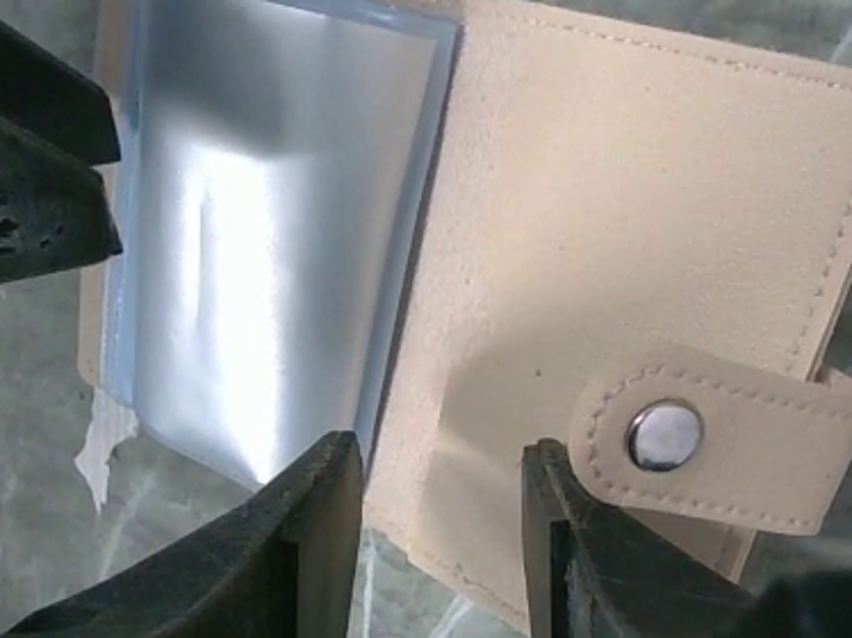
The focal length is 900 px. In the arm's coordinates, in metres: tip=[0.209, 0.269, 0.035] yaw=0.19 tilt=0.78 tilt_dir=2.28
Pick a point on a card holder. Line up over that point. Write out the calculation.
Card holder: at (652, 203)
Where the gripper would land: (487, 428)
Error right in the image ≈ 0.028 m
Error up in the image ≈ 0.041 m
Image right, in the arm's axes = (cos(yaw), sin(yaw)) = (cos(0.19), sin(0.19)) = (0.982, 0.189)
Image up, in the arm's axes = (-sin(yaw), cos(yaw)) = (-0.189, 0.982)
Move = error right · image right + error up · image up = 0.028 · (0.982, 0.189) + 0.041 · (-0.189, 0.982) = (0.020, 0.046) m
Target = tip + move = (0.209, 0.269) + (0.020, 0.046) = (0.229, 0.315) m
Length of the move = √(0.020² + 0.046²) = 0.050 m
Lined up to begin with (within 0.02 m)? 0.050 ≥ 0.02, so no
